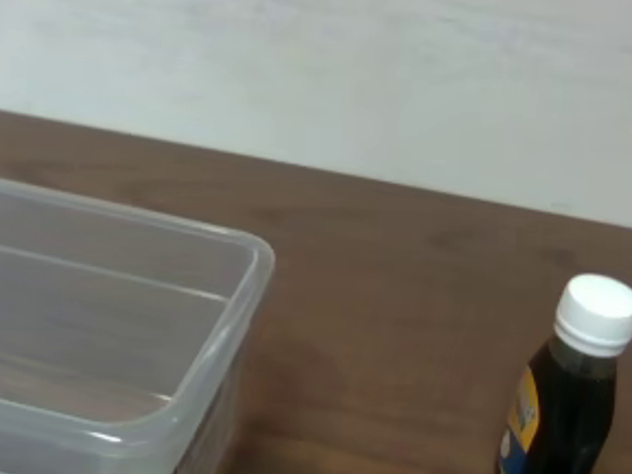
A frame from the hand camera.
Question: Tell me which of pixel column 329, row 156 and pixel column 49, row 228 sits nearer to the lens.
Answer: Pixel column 49, row 228 is closer to the camera.

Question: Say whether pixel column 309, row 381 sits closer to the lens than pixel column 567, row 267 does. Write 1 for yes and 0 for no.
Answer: 1

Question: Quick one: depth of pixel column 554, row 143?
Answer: Close to 572 millimetres.

